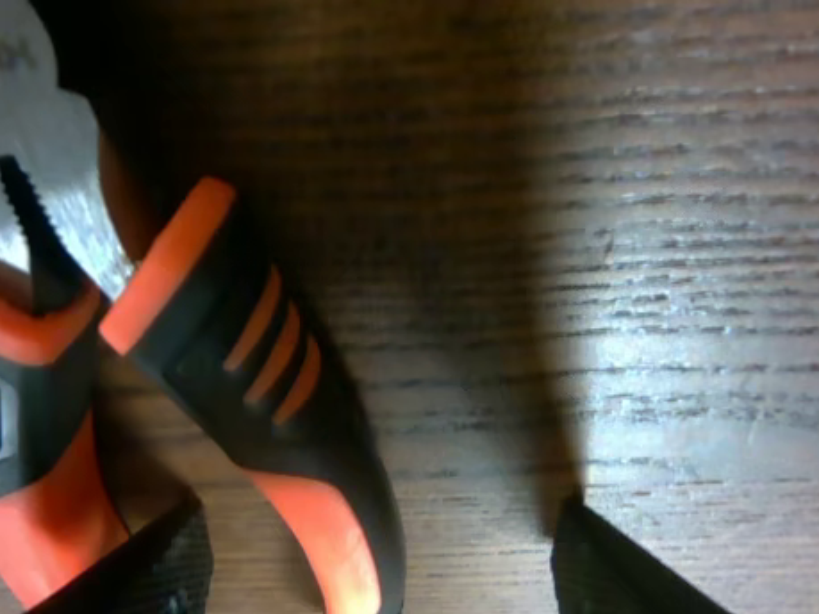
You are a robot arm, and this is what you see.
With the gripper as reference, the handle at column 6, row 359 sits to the left.
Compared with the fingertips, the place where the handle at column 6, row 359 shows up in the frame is higher.
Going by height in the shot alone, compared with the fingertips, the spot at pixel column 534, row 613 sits lower.
